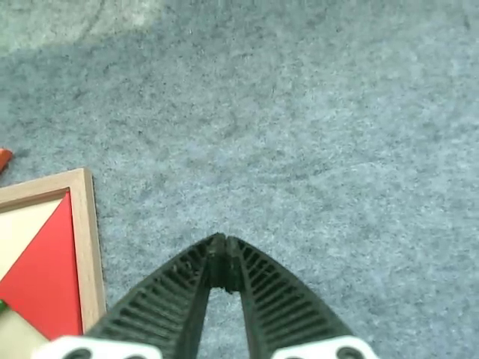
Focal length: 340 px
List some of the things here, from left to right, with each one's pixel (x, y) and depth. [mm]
- orange block: [5, 155], 215 mm
- red triangle block: [42, 286], 186 mm
- wooden puzzle tray: [52, 283], 186 mm

